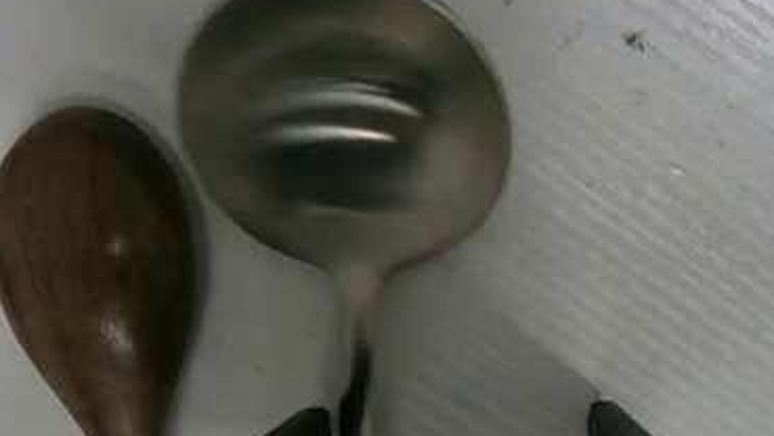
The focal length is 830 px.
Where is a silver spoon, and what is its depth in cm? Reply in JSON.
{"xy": [347, 112], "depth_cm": 12.2}
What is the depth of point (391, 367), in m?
0.148
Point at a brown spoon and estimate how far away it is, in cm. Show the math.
Position in the image: (91, 248)
Edges: (11, 324), (195, 294)
Size in the image = sqrt((195 - 11)**2 + (324 - 294)**2) = 186 px
Actual size ~ 3.0 cm
Depth = focal length * actual size / size in the image = 830 * 3.0 / 186 = 13.4 cm
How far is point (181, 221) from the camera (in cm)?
13.5
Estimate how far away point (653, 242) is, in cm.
13.8
